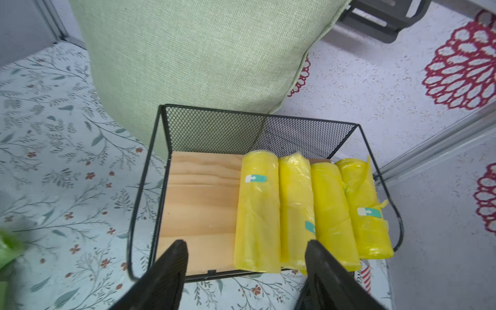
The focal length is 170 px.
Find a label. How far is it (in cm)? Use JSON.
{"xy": [252, 178], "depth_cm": 22.6}
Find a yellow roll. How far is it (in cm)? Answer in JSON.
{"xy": [257, 242], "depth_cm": 18.4}
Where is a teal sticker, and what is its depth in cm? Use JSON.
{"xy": [364, 211], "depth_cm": 23.2}
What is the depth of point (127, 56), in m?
0.263
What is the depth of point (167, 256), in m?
0.081
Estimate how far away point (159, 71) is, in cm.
26.3
